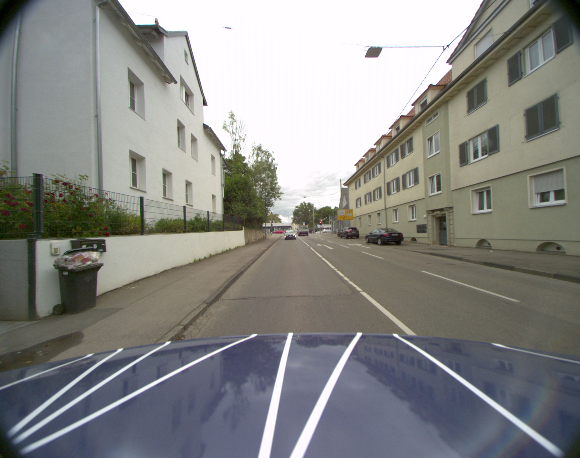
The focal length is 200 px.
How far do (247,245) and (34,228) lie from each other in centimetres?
1537

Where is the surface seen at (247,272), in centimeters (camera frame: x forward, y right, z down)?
(787, -170, 160)

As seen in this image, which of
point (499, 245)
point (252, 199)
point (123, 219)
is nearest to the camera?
point (123, 219)

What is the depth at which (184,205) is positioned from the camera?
1085 cm

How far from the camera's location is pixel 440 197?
14.1 metres

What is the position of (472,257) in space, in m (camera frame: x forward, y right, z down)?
(9.85, 8.76, 1.29)

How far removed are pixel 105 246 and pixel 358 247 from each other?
17.1m

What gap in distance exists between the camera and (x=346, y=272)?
8.11 m

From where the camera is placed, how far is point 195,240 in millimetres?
9327

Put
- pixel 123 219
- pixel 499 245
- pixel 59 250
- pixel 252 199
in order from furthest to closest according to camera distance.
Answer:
pixel 252 199 → pixel 499 245 → pixel 123 219 → pixel 59 250

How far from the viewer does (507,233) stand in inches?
395

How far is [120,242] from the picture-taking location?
6.09 m

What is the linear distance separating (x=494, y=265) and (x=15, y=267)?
13501 millimetres

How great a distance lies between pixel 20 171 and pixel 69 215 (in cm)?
345

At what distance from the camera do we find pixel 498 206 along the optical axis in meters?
10.4

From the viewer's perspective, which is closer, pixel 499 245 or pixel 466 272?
pixel 466 272

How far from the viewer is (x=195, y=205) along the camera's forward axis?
40.1 feet

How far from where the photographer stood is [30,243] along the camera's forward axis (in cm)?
417

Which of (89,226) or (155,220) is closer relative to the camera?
(89,226)

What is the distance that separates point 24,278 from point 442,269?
38.5ft

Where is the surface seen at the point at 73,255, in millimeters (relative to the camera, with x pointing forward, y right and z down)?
(4037, -4303, 482)

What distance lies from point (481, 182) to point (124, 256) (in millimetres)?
16352
